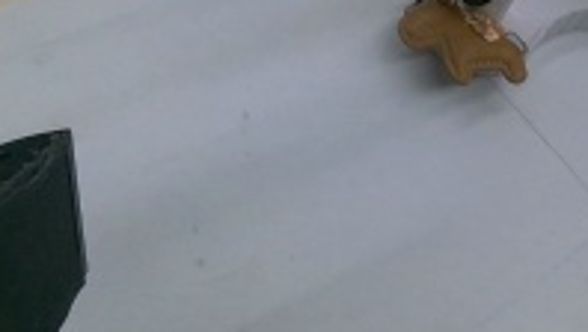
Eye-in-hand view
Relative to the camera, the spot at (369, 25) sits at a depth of 11.4 inches.
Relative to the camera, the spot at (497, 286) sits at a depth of 9.4 inches.
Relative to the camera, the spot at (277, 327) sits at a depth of 8.7 inches.
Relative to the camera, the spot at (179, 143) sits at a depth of 9.7 inches.
